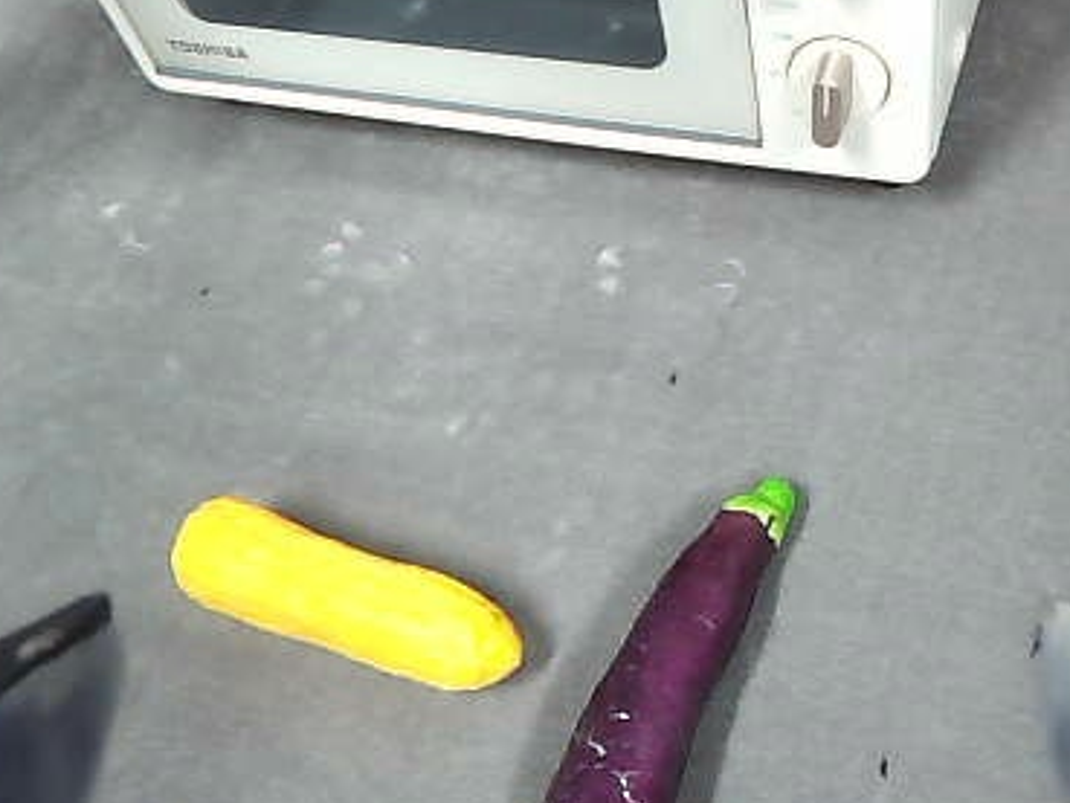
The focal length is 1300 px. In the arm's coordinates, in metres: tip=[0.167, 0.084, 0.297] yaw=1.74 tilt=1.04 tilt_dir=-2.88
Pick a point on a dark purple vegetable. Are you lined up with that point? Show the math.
Dark purple vegetable: pixel (650, 726)
Where the gripper would land if it went straight down: below the image
Gap right in the image ~ -0.013 m
Gap up in the image ~ 0.094 m
Image right, in the arm's axes = (cos(yaw), sin(yaw)) = (cos(1.74), sin(1.74)) = (-0.168, 0.986)
Image up, in the arm's axes = (-sin(yaw), cos(yaw)) = (-0.986, -0.168)
Move = gap right * image right + gap up * image up = -0.013 * (-0.168, 0.986) + 0.094 * (-0.986, -0.168) = (-0.090, -0.029) m
Target = tip + move = (0.167, 0.084) + (-0.090, -0.029) = (0.077, 0.055) m
Distance to move = sqrt((-0.090)**2 + (-0.029)**2) = 0.095 m
Lined up (within 0.02 m)? 0.095 >= 0.02, so no
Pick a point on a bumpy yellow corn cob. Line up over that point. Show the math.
Bumpy yellow corn cob: pixel (343, 592)
Where the gripper would land if it went straight down: below the image
Gap right in the image ~ -0.114 m
Gap up in the image ~ 0.145 m
Image right, in the arm's axes = (cos(yaw), sin(yaw)) = (cos(1.74), sin(1.74)) = (-0.168, 0.986)
Image up, in the arm's axes = (-sin(yaw), cos(yaw)) = (-0.986, -0.168)
Move = gap right * image right + gap up * image up = -0.114 * (-0.168, 0.986) + 0.145 * (-0.986, -0.168) = (-0.124, -0.137) m
Target = tip + move = (0.167, 0.084) + (-0.124, -0.137) = (0.043, -0.053) m
Distance to move = sqrt((-0.124)**2 + (-0.137)**2) = 0.185 m
Lined up already (within 0.02 m)? 0.185 >= 0.02, so no
